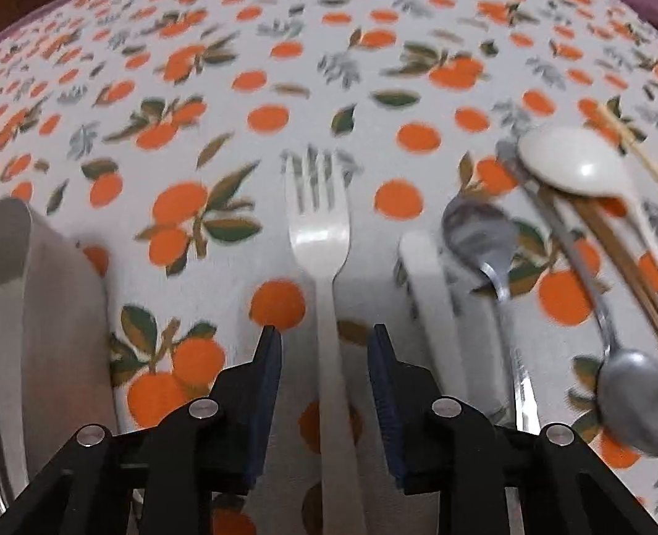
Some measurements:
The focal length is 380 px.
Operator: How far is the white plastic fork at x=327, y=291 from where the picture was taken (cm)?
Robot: 14.3 cm
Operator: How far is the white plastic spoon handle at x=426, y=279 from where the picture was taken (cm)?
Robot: 14.3 cm
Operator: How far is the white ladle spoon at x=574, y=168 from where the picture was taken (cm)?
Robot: 14.6 cm
